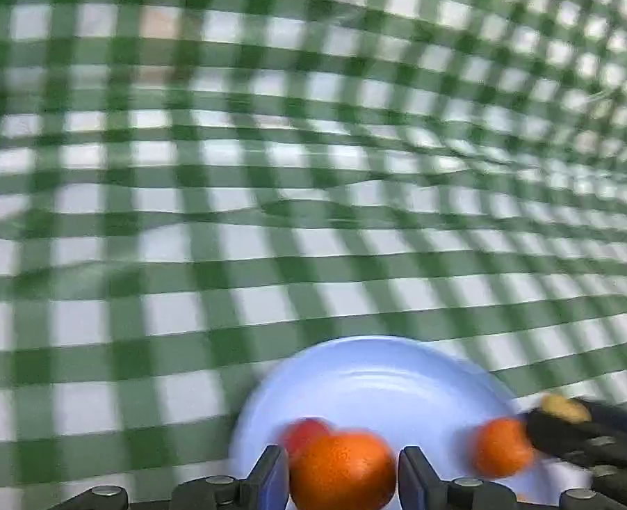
farther target (point (113, 122), point (418, 333))	point (113, 122)
depth at point (197, 270)	13.9 inches
point (343, 97)-point (71, 279) closer to camera	point (71, 279)
point (1, 188) distance from lens	14.0 inches
